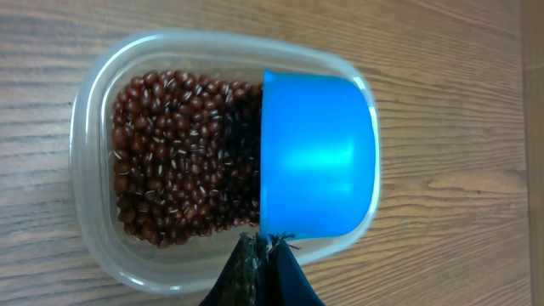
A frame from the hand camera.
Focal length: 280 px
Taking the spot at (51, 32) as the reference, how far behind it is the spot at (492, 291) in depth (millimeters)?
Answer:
219mm
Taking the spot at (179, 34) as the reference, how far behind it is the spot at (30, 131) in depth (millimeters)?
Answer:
33mm
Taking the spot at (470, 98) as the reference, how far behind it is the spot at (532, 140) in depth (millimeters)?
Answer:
66mm
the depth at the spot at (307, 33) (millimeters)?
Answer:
238mm
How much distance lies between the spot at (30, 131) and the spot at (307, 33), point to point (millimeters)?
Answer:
207mm
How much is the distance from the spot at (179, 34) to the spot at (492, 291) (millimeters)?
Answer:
492mm
